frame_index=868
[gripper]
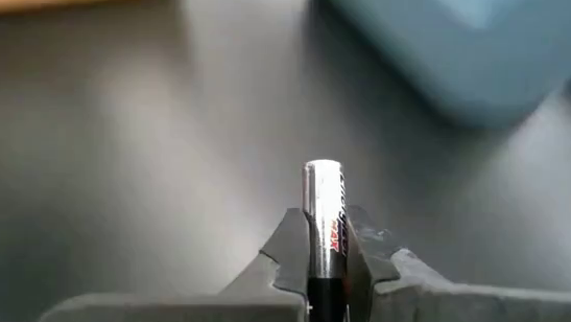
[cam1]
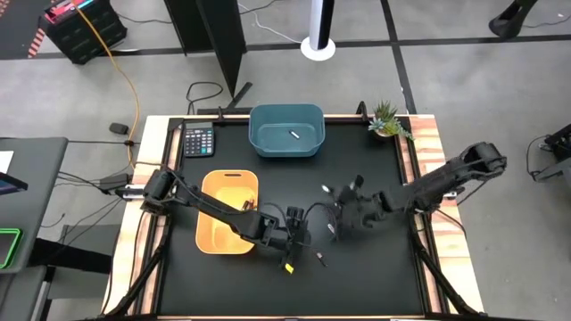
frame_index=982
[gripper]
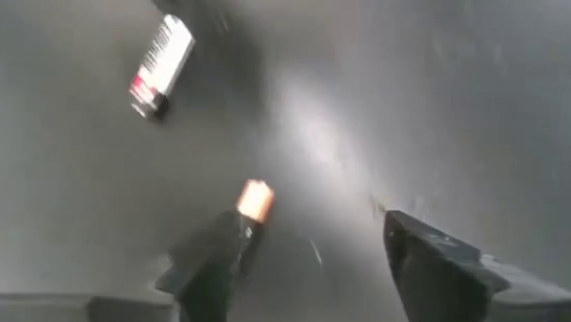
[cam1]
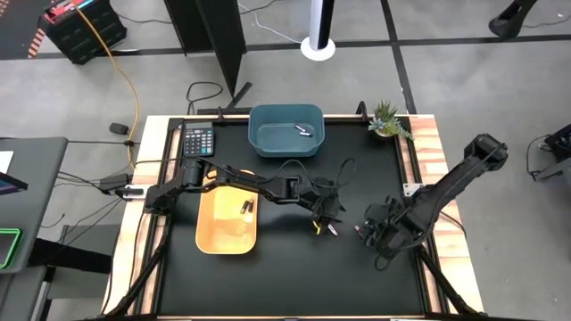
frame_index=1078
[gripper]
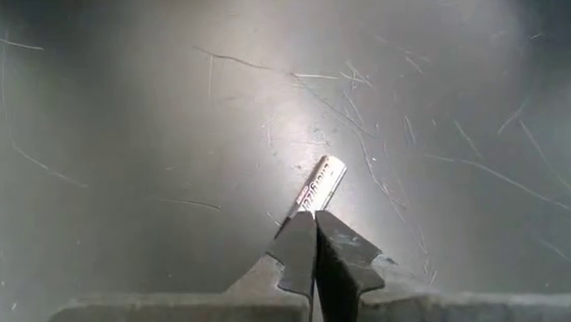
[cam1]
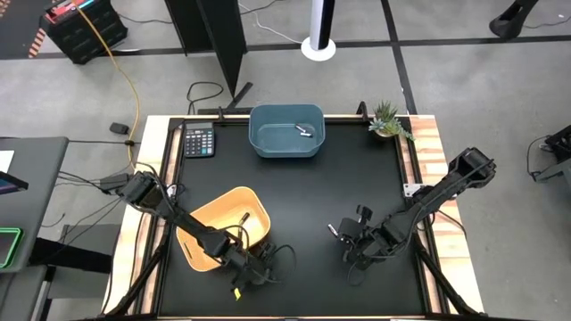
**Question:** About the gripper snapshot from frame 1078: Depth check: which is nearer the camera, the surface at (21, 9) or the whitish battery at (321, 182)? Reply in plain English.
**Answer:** That's the whitish battery at (321, 182).

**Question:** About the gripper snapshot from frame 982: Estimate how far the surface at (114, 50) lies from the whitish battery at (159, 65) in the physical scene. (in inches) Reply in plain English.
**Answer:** Close to 1.4 in.

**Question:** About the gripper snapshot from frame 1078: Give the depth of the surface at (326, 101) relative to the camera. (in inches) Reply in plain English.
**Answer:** I'd estimate 7.4 in.

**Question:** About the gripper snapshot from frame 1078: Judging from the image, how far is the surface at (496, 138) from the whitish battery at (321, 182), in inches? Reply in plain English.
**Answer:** Roughly 4.1 in.

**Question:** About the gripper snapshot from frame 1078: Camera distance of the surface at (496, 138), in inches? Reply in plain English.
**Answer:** Approximately 7.4 in.

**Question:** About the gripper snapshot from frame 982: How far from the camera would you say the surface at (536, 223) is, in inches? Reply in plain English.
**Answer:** Depth: 6.6 in.

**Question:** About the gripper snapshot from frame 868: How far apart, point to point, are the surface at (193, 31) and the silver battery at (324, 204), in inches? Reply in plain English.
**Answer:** 9.1 in

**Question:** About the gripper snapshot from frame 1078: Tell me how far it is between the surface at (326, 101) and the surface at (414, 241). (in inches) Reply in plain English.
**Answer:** Approximately 3.4 in.

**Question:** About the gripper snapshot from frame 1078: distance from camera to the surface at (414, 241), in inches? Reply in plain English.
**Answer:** Roughly 6.6 in.

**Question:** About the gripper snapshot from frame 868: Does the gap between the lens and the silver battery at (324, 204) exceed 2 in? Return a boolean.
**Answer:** True

